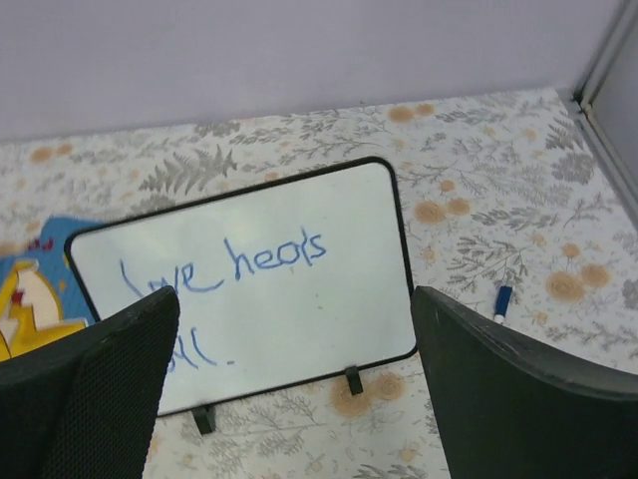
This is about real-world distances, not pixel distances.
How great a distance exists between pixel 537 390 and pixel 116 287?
0.380 meters

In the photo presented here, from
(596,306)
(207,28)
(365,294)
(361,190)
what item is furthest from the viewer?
(207,28)

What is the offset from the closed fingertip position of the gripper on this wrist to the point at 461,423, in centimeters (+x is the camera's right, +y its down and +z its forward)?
(4.3, 2.5, -4.2)

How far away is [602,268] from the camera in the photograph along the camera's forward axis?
20.45 inches

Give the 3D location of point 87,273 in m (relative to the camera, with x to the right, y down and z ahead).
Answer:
(-0.208, 0.031, 0.374)

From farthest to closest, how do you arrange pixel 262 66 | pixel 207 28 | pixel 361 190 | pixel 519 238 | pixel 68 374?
pixel 262 66, pixel 207 28, pixel 519 238, pixel 361 190, pixel 68 374

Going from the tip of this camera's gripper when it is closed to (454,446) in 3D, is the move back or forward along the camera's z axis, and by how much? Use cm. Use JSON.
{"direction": "back", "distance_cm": 3.7}

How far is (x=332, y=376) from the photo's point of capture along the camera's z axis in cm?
44.0

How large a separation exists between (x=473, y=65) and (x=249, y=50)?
344mm

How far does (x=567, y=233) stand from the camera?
21.73 inches

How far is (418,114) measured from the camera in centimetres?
69.9

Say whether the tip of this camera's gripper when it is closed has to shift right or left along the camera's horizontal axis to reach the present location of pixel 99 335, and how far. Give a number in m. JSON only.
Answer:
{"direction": "left", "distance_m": 0.041}

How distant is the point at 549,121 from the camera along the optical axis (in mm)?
668

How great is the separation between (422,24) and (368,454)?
0.563 metres

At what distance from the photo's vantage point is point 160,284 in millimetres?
387

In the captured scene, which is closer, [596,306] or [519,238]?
[596,306]

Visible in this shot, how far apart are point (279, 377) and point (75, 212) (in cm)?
42.7

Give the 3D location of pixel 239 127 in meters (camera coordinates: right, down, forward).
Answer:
(-0.133, -0.187, 0.716)

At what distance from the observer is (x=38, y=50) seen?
1.993 ft

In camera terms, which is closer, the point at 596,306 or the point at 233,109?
the point at 596,306

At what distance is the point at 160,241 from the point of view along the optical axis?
37.4 cm

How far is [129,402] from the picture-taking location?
0.103m

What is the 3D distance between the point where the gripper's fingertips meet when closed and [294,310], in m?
0.265

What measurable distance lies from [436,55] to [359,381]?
0.498 meters

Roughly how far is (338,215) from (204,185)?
0.328m

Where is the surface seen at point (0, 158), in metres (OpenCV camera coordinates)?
(-0.554, -0.141, 0.718)

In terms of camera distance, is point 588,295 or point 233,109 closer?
point 588,295
